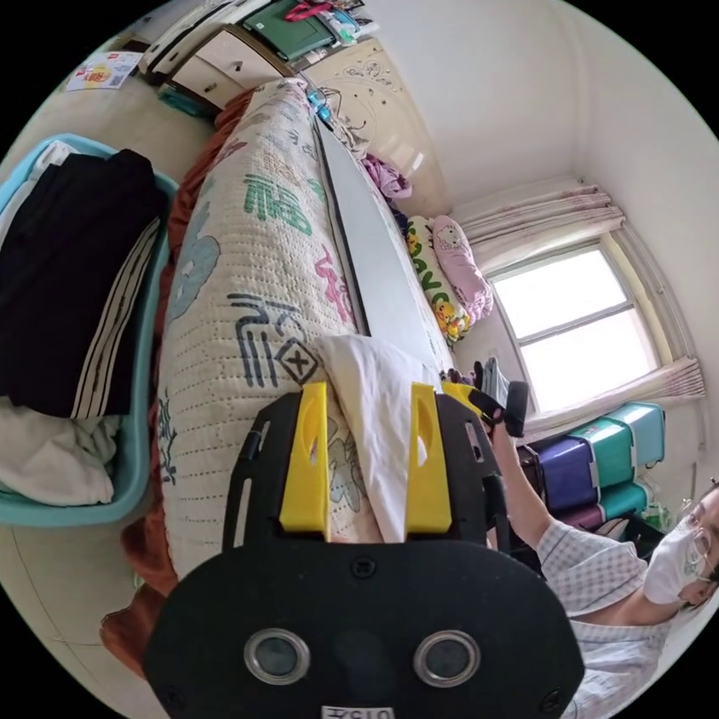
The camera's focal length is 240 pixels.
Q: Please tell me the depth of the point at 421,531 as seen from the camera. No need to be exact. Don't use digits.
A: Two inches.
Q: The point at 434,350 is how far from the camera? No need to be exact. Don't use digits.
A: Thirty-six inches.
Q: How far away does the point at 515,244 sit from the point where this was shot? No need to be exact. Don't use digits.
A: Seventy-six inches.
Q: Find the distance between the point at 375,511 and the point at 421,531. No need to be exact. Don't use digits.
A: Five inches.
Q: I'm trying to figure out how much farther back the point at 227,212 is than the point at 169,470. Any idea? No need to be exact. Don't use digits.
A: Three inches.
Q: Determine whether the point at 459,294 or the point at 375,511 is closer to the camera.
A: The point at 375,511.
